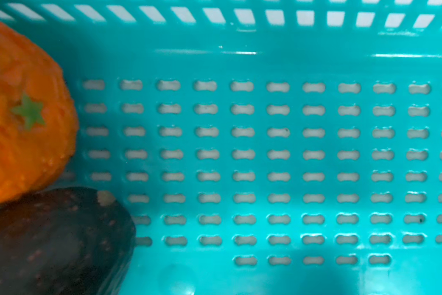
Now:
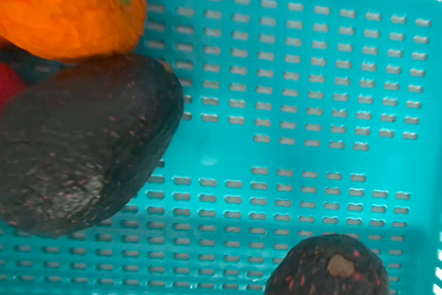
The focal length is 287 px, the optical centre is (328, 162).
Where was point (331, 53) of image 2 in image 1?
[330, 142]
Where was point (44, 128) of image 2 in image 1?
out of view
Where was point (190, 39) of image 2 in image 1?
[142, 143]
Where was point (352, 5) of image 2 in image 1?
[355, 77]
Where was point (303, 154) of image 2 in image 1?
[303, 275]
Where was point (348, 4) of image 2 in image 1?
[348, 76]
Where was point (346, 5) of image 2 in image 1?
[346, 78]
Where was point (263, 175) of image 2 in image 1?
out of view
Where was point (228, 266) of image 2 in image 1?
out of view
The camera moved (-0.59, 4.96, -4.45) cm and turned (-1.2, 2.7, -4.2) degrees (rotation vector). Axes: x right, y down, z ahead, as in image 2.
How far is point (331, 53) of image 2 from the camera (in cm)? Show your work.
Same point in image 1: (330, 142)
Lens distortion: small, but non-square pixels can throw off triangulation
Depth: about 17.0 cm
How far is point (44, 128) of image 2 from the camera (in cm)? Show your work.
Same point in image 1: out of view, so can't triangulate
Depth: about 11.5 cm
